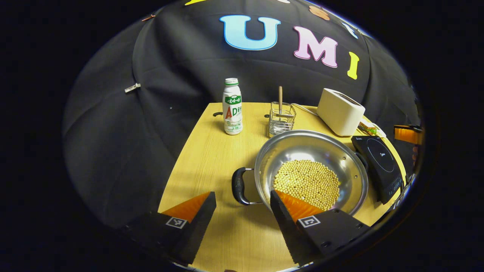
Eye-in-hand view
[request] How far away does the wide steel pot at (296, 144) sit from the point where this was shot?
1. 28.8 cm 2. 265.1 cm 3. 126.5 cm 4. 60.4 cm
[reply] 1
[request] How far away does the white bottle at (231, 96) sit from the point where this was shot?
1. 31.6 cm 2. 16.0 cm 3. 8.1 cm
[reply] 1
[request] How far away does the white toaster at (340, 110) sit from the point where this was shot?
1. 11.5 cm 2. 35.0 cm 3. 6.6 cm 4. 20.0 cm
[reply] 2
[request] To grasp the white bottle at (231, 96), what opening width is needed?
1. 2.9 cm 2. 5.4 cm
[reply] 2
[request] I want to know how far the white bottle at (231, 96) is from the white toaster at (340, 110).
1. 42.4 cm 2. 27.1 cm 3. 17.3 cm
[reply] 1
